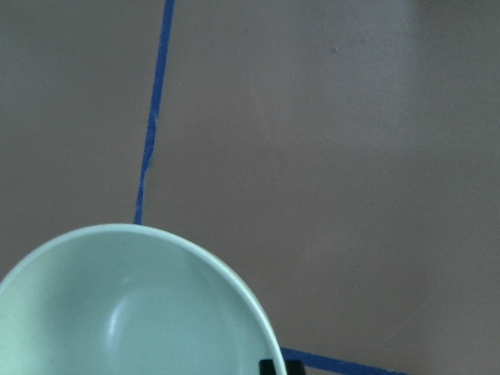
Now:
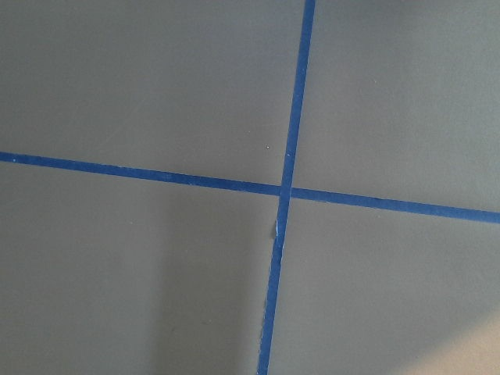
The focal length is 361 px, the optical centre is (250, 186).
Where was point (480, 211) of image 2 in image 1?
out of view
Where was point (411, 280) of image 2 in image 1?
out of view
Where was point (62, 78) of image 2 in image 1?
[316, 237]
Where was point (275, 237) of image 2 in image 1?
out of view
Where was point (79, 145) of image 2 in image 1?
[348, 337]
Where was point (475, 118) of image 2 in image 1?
out of view
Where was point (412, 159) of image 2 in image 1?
out of view
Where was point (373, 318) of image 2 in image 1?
out of view
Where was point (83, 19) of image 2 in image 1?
[343, 155]
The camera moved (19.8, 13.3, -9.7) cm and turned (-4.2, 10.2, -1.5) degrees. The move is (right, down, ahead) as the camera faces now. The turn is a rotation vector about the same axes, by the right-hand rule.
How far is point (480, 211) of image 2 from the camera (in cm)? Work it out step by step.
Same point in image 1: out of view, so can't triangulate
Estimated depth ≈ 33.6 cm
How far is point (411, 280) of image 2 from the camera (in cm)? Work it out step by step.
Same point in image 1: out of view, so can't triangulate
Estimated depth ≈ 34.0 cm
